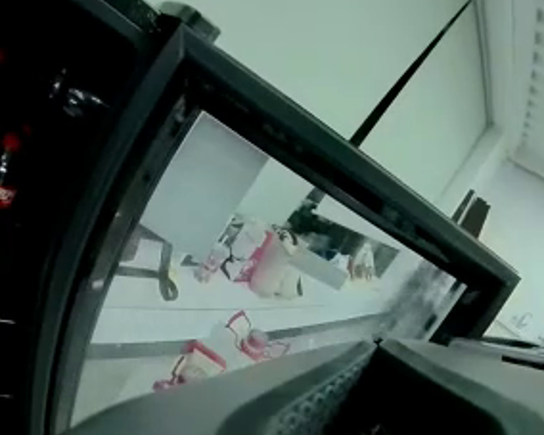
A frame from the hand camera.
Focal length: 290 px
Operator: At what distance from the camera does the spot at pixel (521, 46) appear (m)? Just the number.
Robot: 1.423
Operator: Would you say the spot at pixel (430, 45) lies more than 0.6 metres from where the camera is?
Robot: yes
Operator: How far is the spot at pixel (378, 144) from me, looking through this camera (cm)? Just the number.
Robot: 157.4
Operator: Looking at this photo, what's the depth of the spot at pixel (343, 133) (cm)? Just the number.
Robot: 143.6
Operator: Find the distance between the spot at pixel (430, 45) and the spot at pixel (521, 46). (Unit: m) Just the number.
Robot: 1.004
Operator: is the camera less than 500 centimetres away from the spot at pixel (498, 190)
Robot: yes
